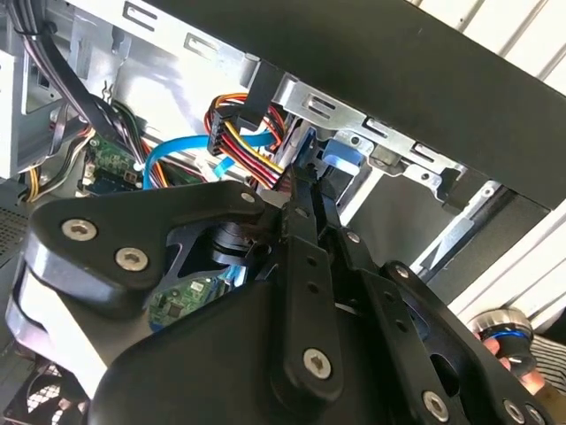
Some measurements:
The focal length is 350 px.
- the spot at x=115, y=160 distance to camera: 32.1 cm.
- measured depth of the spot at x=501, y=406: 8.0 cm.
- the spot at x=500, y=240 depth from viewpoint: 14.9 cm.
- the spot at x=501, y=382 camera depth: 8.9 cm.
